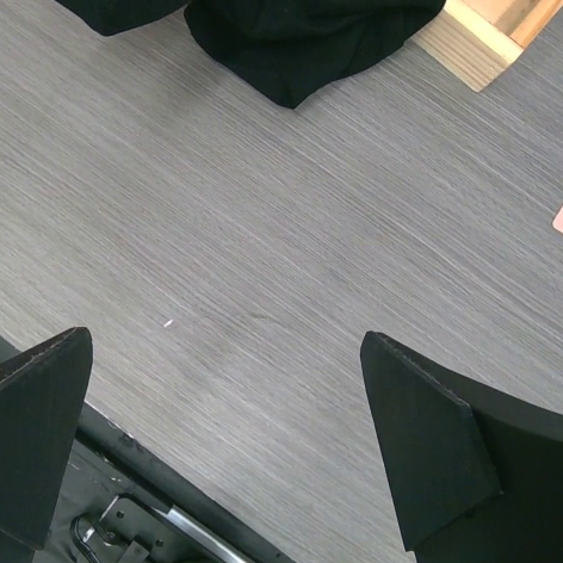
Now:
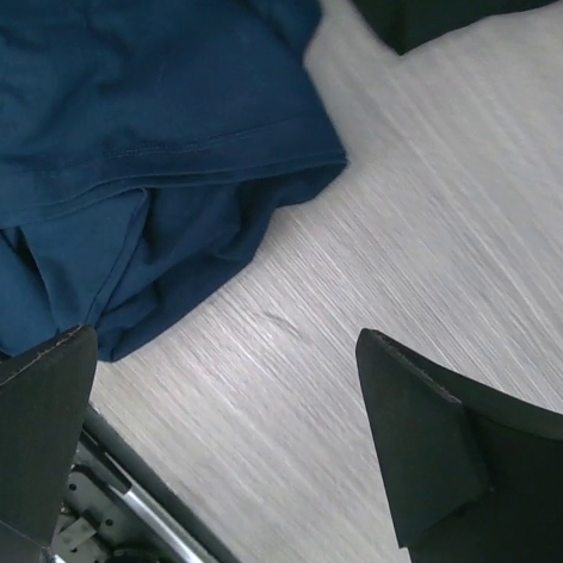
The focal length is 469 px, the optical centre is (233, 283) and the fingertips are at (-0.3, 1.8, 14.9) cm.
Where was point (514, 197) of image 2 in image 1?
[404, 185]
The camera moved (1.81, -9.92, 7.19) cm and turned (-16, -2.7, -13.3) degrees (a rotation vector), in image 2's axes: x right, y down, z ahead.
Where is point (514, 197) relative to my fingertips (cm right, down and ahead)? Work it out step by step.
In image 1: (404, 185)
Lens distortion: small
Corrected for the turn = (404, 185) rotated by (16, 2.7, 13.3) degrees = (483, 85)
Shift in y = 85 - 197 = -112 px
Pixels from centre = 85 - 283 = -198 px
Depth = (focal length * move down - pixels from centre * move ahead) / shift = (469 * (-9.92) - (-198) * 7.19) / (-112) = (-4652.48 - (-1423.62)) / (-112) = -3228.86 / (-112) = 28.8 cm
Right of the camera ~ 17.5 cm
Down from the camera ~ -5.3 cm
From the fingertips = (right, down, depth) - fingertips = (17.5, -5.3, 28.8) - (-0.3, 1.8, 14.9) = (17.8, -7.1, 13.9) cm
Would closing now pinch that exact spot? no
